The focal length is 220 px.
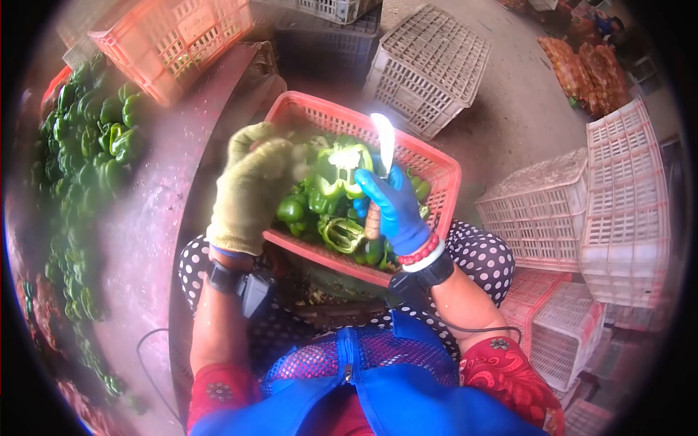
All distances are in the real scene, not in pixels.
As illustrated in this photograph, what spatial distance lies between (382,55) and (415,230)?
22.08 inches

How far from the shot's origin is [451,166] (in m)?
0.541

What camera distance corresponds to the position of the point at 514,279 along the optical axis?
78.1cm

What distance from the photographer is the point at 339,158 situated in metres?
0.295

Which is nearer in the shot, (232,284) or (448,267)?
(232,284)

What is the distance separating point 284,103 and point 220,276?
0.452 meters

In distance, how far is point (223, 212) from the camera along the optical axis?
23.6cm

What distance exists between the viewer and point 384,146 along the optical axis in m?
0.302

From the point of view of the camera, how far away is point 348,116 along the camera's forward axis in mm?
534

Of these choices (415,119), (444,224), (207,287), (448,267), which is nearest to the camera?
(207,287)

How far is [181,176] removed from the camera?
0.378m

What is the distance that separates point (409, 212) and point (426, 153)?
32.5cm

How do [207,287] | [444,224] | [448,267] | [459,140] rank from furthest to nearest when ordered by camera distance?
[459,140] → [444,224] → [448,267] → [207,287]

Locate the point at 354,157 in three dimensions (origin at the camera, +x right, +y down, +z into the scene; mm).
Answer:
(9, -62, 292)

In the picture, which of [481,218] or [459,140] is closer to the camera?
[481,218]

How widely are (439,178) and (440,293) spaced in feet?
1.359

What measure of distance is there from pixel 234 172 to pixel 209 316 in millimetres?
187

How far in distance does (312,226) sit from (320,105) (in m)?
0.319

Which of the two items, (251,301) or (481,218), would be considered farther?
(481,218)

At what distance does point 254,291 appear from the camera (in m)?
0.236

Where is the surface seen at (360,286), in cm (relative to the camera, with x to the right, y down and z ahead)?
(4.5, 28.4, 73.3)

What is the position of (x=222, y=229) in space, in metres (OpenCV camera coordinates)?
(-0.148, 0.030, 0.236)

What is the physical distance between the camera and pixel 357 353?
225 mm
